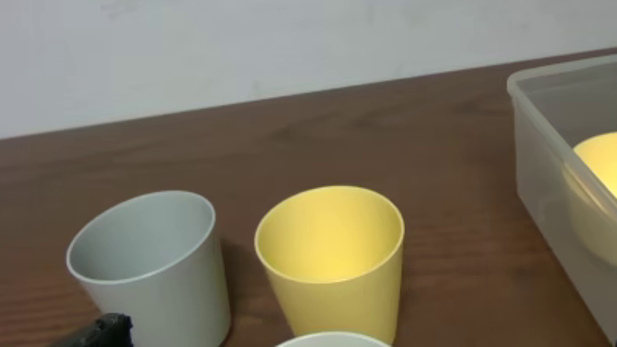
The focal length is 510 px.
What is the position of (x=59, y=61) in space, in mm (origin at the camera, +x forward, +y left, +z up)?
(572, 267, 122)

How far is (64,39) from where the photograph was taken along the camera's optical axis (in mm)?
559

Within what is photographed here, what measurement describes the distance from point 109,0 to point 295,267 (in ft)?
1.274

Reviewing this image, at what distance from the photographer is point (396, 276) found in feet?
0.852

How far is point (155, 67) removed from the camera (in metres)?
0.577

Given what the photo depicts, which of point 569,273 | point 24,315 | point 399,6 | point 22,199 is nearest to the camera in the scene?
point 569,273

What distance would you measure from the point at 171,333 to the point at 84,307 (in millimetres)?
114

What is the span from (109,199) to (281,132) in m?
0.173

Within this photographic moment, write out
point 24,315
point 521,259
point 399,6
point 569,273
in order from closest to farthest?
1. point 569,273
2. point 521,259
3. point 24,315
4. point 399,6

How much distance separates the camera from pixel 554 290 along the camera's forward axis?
30.2cm

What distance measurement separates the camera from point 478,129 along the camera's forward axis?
0.475 m

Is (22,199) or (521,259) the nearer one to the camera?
(521,259)

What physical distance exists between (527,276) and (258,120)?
1.115 ft

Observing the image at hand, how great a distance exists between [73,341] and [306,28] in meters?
0.505

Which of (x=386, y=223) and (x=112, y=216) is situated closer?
(x=386, y=223)

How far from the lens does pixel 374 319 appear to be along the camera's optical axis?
10.34 inches

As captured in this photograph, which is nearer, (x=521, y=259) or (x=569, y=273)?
(x=569, y=273)

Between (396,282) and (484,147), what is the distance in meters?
0.232

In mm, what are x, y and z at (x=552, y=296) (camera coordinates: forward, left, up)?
(299, -152, -77)

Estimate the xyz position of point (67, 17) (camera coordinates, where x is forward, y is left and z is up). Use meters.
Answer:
(0.547, 0.248, 0.162)

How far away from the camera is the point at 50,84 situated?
58.6 centimetres

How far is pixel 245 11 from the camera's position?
0.543 m

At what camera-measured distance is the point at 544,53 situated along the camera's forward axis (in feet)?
1.873
